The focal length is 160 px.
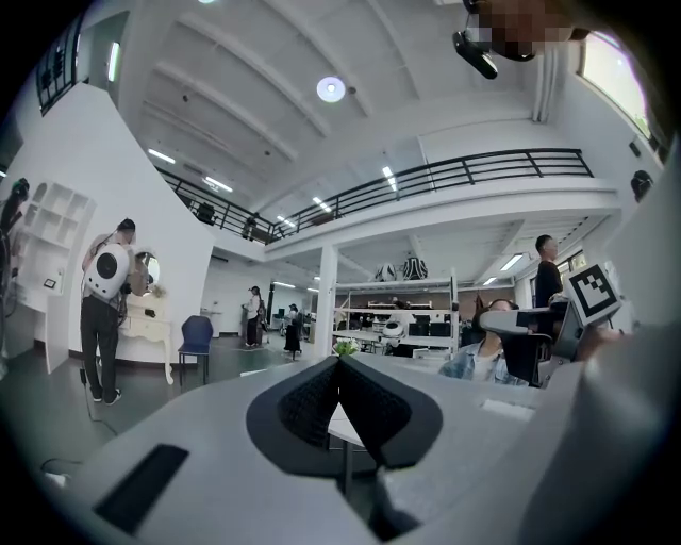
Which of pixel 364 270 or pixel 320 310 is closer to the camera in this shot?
pixel 320 310

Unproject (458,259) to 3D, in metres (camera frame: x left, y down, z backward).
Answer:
(-3.071, -0.361, -3.568)

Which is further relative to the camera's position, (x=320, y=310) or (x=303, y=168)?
(x=303, y=168)

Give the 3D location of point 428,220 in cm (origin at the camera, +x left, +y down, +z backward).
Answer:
(-128.3, -75.1, -206.6)

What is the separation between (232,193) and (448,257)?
8.981 metres

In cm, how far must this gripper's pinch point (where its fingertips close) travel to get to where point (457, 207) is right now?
257.6

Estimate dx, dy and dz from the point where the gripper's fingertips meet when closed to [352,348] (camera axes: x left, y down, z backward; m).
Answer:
(-0.079, 0.418, -0.834)

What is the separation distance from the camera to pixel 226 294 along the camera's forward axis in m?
4.380

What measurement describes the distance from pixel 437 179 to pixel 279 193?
17.199 feet

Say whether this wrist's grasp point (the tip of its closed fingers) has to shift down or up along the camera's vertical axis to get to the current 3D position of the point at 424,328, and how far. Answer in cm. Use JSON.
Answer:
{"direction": "down", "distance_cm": 92.8}

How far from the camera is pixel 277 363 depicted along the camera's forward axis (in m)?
2.915

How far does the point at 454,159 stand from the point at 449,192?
3.182ft

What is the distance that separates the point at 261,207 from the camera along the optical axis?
6.153 m

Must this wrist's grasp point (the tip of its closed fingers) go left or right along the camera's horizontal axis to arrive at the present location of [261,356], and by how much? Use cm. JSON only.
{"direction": "left", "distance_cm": 178.9}

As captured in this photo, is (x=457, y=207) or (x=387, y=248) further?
(x=387, y=248)

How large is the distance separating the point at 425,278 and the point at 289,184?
529.1 centimetres

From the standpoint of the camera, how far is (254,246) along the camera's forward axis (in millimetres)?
4228

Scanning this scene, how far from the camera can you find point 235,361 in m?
2.604

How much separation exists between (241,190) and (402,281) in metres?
8.104

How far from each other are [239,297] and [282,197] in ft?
12.780

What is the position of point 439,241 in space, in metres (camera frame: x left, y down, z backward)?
(-2.053, -0.652, -2.909)

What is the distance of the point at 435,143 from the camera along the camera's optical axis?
2.534 meters

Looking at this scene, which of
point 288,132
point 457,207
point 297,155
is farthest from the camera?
point 297,155

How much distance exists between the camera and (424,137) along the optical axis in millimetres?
2696

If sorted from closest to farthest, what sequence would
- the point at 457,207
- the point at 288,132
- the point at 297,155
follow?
the point at 457,207 → the point at 288,132 → the point at 297,155

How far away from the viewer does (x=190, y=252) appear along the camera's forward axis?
6.052 feet

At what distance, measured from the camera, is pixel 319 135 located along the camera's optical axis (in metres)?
4.273
